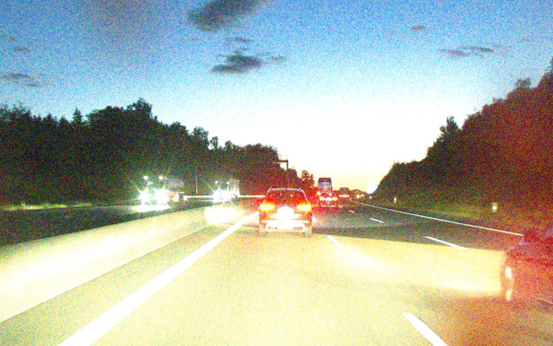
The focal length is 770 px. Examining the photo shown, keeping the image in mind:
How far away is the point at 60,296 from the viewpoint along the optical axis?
428 inches

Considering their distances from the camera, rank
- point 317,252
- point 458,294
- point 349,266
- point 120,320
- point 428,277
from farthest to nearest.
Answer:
1. point 317,252
2. point 349,266
3. point 428,277
4. point 458,294
5. point 120,320

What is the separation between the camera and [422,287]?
41.7 ft

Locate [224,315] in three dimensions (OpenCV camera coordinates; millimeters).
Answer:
(-643, 1701, 9584)

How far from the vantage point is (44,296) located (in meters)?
10.3

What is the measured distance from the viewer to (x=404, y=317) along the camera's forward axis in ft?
31.1

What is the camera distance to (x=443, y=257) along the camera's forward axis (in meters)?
18.6

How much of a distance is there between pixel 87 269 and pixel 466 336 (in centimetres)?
695

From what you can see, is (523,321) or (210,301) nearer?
(523,321)

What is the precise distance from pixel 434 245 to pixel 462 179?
187ft

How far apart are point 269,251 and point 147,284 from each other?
7.53 m

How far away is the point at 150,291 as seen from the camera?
38.4 feet

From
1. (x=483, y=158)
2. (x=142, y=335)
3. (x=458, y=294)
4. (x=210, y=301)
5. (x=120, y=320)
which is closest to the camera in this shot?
(x=142, y=335)

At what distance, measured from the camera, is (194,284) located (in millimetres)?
12590

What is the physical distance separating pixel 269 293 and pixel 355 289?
150 centimetres

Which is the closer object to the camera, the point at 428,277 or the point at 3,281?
the point at 3,281

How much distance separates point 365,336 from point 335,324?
0.74 metres

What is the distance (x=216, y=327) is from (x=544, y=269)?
3.99m

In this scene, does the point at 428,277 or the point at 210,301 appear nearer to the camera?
the point at 210,301

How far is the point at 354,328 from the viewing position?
8.76m

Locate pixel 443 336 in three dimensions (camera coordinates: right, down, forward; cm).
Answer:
(183, 170, 832)

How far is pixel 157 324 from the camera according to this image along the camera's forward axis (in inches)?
348

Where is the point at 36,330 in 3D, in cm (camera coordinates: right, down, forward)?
(-260, 163, 832)
